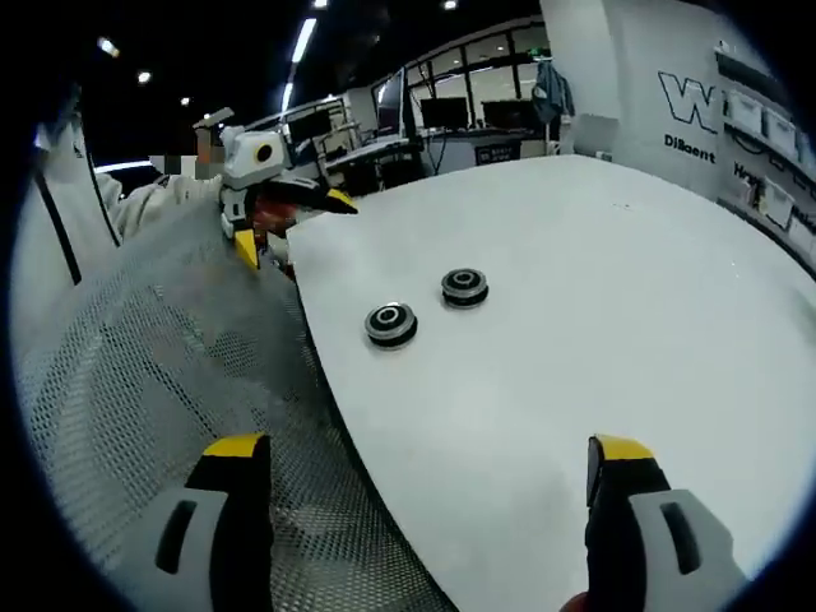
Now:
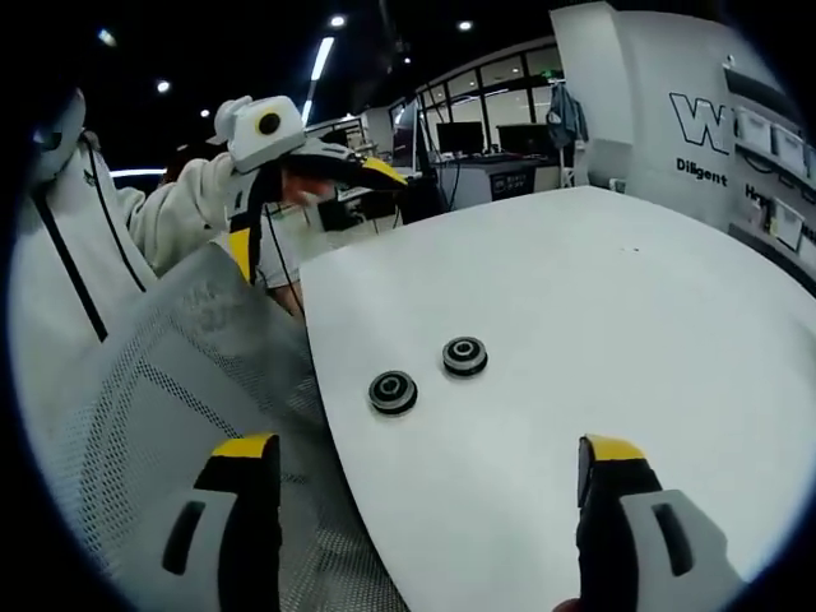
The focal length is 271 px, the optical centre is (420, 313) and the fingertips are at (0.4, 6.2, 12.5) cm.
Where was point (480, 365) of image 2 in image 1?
[480, 294]
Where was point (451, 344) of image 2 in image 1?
[451, 275]
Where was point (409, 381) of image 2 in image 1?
[408, 310]
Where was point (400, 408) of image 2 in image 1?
[398, 338]
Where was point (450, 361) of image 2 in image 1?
[450, 290]
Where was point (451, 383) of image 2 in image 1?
[451, 312]
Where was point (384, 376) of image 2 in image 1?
[381, 308]
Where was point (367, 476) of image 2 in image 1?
[365, 413]
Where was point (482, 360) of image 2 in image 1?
[483, 289]
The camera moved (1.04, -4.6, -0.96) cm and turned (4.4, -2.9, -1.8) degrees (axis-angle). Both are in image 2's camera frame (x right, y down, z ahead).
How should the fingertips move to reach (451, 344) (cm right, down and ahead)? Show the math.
Same point in image 1: (451, 275)
Lens distortion: small
With the camera's turn undone = (451, 275) rotated by (-4.4, 2.9, 1.8) degrees = (466, 297)
Parallax in y = 297 - 344 = -47 px
Pixels from centre = 297 - 313 = -16 px
Depth = (focal length * move down - pixels from centre * move ahead) / parallax = (271 * (-4.6) - (-16) * (-0.96)) / (-47) = (-1246.6 - 15.36) / (-47) = -1261.96 / (-47) = 26.9 cm
Right of the camera ≈ 3.2 cm
Down from the camera ≈ 3.2 cm
From the fingertips = (right, down, depth) - fingertips = (3.2, 3.2, 26.9) - (0.4, 6.2, 12.5) = (2.8, -3.0, 14.4) cm
Is that point where the fingertips would close? no
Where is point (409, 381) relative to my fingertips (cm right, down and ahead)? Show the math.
Same point in image 1: (408, 310)
Lens distortion: small
With the camera's turn undone = (408, 310) rotated by (-4.4, 2.9, 1.8) degrees = (421, 331)
Parallax in y = 331 - 381 = -50 px
Pixels from centre = 331 - 313 = 18 px
Depth = (focal length * move down - pixels from centre * move ahead) / parallax = (271 * (-4.6) - 18 * (-0.96)) / (-50) = (-1246.6 - (-17.28)) / (-50) = -1229.32 / (-50) = 24.6 cm
Right of the camera ≈ -1.0 cm
Down from the camera ≈ 6.4 cm
From the fingertips = (right, down, depth) - fingertips = (-1.0, 6.4, 24.6) - (0.4, 6.2, 12.5) = (-1.4, 0.2, 12.1) cm
Is that point where the fingertips would close? no
